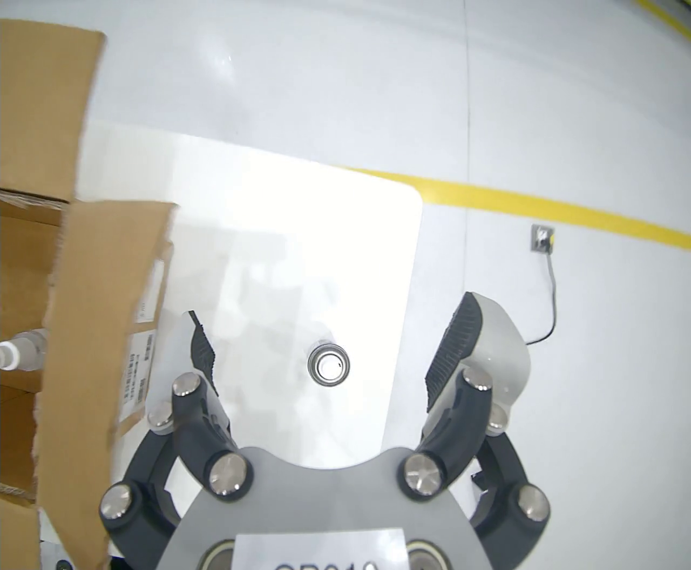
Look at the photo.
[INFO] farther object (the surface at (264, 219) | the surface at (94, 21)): The surface at (94, 21).
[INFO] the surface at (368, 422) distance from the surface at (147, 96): 122.7 centimetres.
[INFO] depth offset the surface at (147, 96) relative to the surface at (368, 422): 50.9 centimetres.
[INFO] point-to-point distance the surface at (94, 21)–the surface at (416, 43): 129.1 centimetres.
